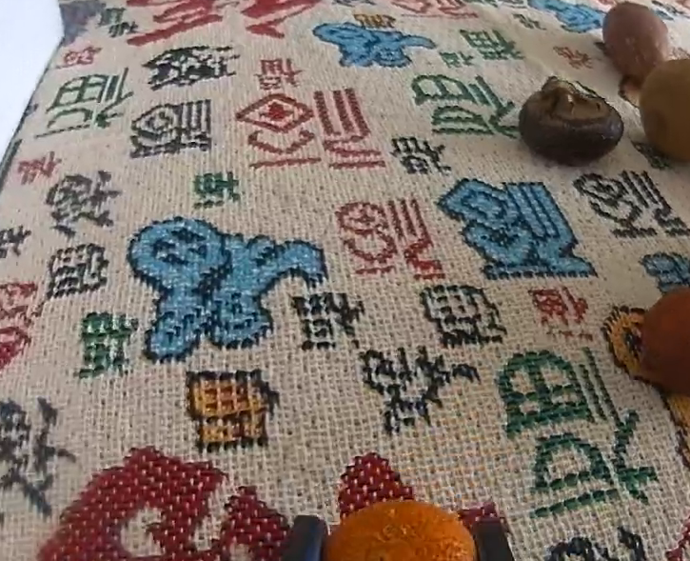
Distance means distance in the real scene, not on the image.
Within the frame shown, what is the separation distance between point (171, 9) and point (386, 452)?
30.8cm

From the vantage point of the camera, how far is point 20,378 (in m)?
0.147

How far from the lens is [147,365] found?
0.151 m

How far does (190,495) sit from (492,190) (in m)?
0.145

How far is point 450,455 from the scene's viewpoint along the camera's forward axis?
13.6 cm

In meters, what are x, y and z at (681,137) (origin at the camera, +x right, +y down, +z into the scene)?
(0.143, -0.068, 0.221)

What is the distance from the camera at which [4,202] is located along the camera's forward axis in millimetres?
200

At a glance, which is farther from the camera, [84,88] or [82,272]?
[84,88]

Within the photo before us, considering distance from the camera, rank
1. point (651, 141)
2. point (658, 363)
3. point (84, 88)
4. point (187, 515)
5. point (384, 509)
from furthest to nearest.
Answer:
point (84, 88) → point (651, 141) → point (658, 363) → point (187, 515) → point (384, 509)

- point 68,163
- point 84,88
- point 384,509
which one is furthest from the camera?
point 84,88

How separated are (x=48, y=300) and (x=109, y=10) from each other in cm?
25.1

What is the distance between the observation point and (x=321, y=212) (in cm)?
19.4

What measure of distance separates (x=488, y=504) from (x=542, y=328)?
58 millimetres

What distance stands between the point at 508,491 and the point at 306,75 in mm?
206

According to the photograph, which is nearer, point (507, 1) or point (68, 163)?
point (68, 163)

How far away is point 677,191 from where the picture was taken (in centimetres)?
22.0

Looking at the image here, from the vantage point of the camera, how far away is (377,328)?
0.162 m

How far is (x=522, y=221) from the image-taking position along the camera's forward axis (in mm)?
196

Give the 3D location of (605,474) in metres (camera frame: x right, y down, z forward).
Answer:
(0.066, 0.048, 0.132)

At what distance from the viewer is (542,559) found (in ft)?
0.385

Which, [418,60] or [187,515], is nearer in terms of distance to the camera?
[187,515]

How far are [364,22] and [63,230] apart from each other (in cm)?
20.6

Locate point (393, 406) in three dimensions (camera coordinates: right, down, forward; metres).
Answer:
(0.012, 0.032, 0.145)
